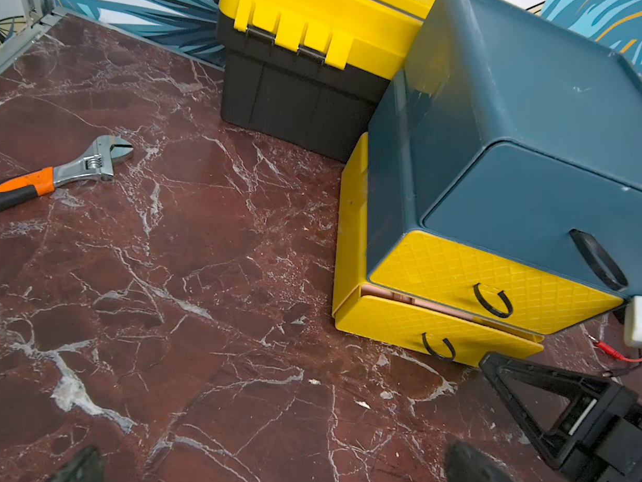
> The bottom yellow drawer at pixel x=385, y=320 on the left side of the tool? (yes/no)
no
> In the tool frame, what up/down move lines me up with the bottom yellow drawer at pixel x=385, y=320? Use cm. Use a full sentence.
The up/down move of the end effector in its own frame that lines it up with the bottom yellow drawer at pixel x=385, y=320 is 10.4 centimetres down.
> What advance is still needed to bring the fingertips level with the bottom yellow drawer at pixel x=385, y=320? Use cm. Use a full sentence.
Along the tool axis, the bottom yellow drawer at pixel x=385, y=320 sits beyond the tool tip by 20.2 centimetres.
